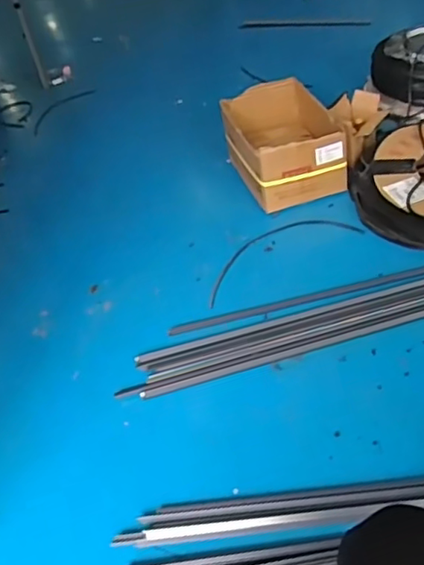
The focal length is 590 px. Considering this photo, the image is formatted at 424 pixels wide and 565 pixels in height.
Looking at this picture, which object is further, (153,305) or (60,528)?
(153,305)

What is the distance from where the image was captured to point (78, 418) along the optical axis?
1.25m

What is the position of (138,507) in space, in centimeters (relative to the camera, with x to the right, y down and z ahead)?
(-12.9, 40.4, 108.5)

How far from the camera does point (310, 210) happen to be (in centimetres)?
163.1

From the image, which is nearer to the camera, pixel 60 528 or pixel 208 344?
pixel 60 528

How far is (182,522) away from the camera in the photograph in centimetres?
104.8

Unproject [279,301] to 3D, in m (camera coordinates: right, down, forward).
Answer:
(0.160, 0.045, 1.396)

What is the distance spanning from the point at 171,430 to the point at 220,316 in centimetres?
30.2

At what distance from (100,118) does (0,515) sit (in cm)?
159.9

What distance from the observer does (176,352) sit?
4.340 ft

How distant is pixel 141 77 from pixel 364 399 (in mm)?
1811

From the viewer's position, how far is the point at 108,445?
119.0 cm

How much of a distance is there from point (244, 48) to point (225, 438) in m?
1.89

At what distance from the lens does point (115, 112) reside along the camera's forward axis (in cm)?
232.9

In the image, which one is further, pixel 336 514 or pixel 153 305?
pixel 153 305

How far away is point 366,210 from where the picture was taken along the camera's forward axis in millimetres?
1513

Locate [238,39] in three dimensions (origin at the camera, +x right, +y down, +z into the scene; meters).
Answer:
(0.121, -1.065, 2.605)

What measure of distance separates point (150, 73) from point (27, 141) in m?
0.59

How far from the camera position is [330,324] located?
137.4cm

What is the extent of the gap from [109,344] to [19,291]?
362mm

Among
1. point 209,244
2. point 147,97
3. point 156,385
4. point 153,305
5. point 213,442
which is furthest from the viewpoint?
point 147,97

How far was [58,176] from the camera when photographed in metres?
2.05

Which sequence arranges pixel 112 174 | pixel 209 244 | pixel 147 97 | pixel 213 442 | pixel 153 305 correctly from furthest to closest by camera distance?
pixel 147 97 > pixel 112 174 > pixel 209 244 > pixel 153 305 > pixel 213 442
